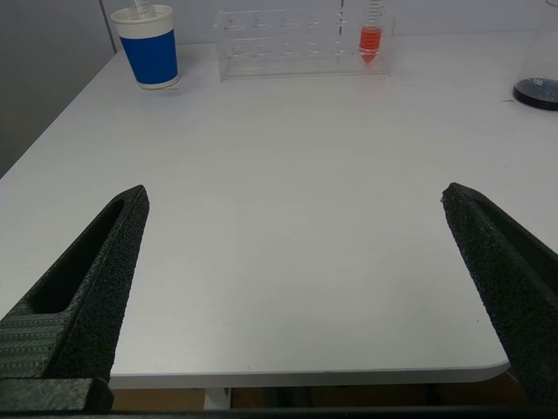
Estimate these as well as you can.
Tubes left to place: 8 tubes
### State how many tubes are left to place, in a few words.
8 tubes

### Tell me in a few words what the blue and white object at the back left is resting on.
On the white table.

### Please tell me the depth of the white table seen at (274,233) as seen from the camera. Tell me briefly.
Maybe 304 mm.

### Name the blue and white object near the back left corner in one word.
Cup

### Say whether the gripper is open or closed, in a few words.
It is open.

